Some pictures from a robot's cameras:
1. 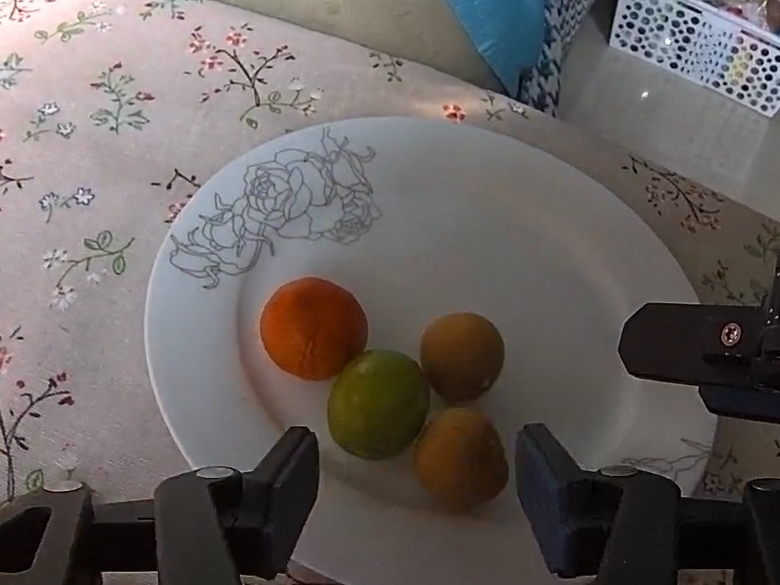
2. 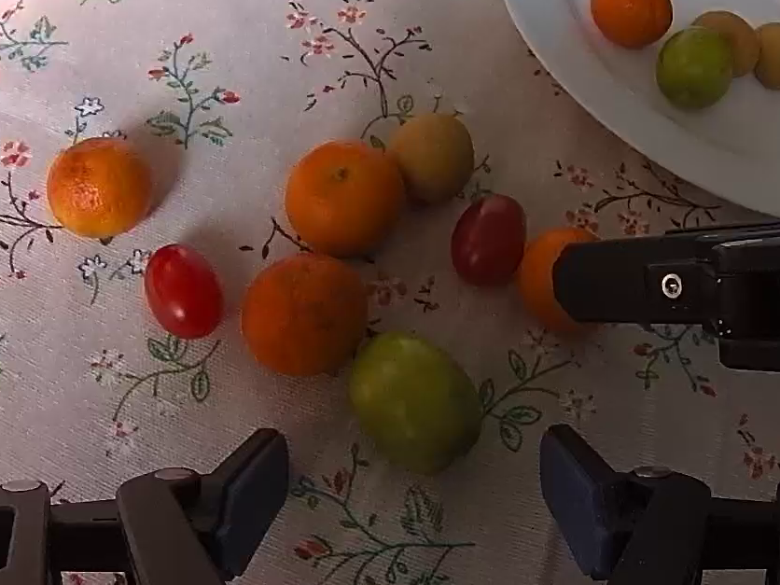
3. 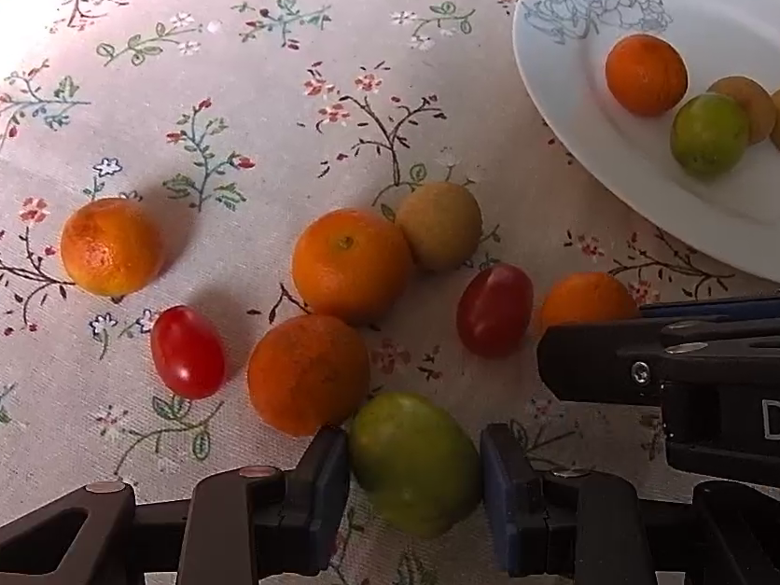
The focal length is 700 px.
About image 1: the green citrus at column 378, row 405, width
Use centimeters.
2.9 centimetres
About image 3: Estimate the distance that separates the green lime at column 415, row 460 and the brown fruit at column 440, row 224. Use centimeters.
8.0 centimetres
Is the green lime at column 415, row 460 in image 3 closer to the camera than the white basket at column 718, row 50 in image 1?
Yes
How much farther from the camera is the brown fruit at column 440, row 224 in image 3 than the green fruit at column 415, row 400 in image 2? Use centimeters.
4.5 centimetres
